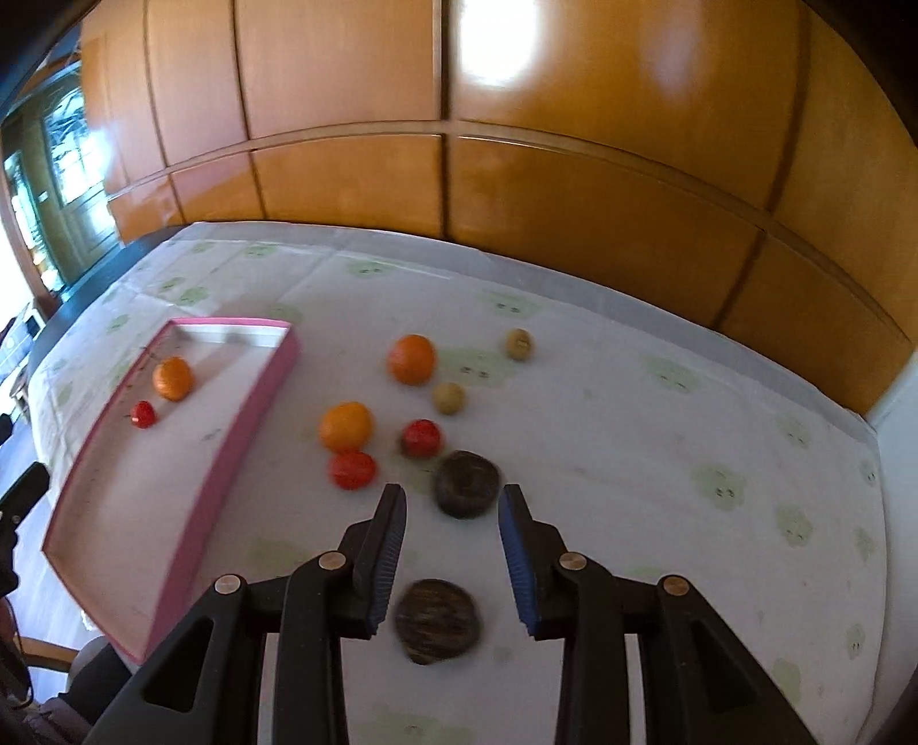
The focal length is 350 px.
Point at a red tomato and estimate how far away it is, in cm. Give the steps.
Pixel: (349, 469)
Edge pixels: (327, 470), (376, 470)
Size in pixels = 376 − 327 = 49 px
Real size ≈ 3.1 cm
Depth = focal length × real size ÷ size in pixels = 350 × 3.1 ÷ 49 = 22.1 cm
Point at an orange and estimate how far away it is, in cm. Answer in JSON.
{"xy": [345, 428], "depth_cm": 22.3}
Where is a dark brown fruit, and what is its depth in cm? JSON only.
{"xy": [438, 624], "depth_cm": 15.1}
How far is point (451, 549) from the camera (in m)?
0.200
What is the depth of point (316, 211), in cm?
48.2
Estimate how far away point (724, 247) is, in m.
0.279
